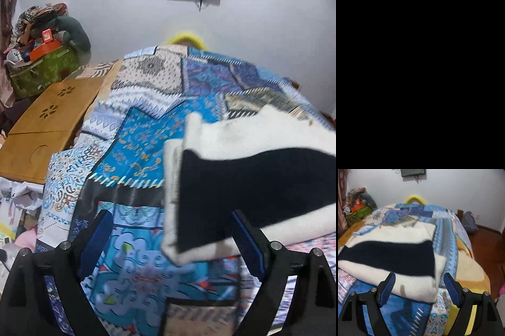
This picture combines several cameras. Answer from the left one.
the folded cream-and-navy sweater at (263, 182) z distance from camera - 16.3cm
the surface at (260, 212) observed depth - 14.2cm
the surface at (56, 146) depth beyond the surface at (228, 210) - 19.5cm
